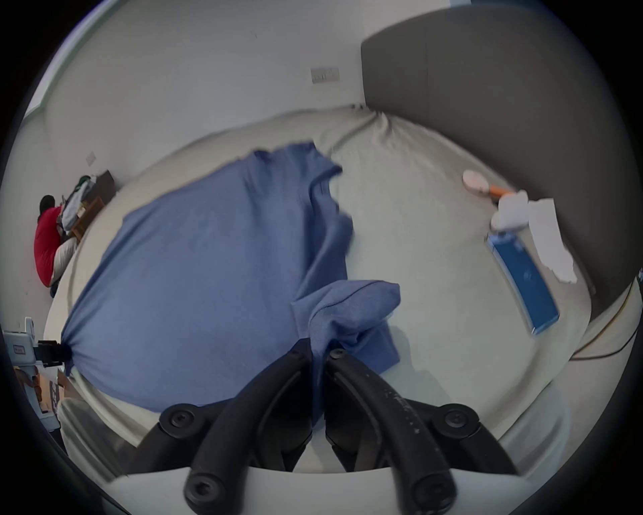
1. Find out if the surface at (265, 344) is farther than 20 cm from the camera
no
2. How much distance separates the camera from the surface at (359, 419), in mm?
~53 mm
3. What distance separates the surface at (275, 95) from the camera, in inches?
~36.0 in
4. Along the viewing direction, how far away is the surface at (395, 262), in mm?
~194 mm
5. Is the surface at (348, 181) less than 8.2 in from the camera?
no
